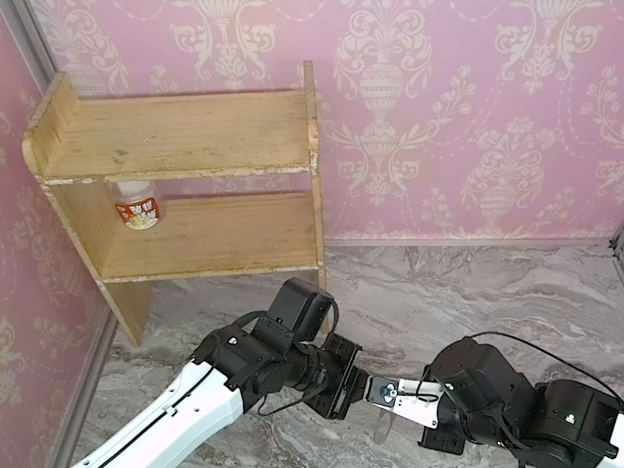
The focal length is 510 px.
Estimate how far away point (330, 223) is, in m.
1.231
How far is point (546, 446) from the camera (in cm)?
47.2
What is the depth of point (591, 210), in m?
1.203
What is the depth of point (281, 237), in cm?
95.0
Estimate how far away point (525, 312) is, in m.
1.110
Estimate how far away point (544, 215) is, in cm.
121.3
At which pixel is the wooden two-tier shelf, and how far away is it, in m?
(195, 185), 1.157 m
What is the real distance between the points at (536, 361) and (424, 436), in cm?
51.2
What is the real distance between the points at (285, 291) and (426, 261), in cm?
67.9
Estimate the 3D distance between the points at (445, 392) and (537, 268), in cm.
75.6
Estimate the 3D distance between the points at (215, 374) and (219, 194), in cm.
74.6
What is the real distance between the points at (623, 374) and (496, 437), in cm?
61.1
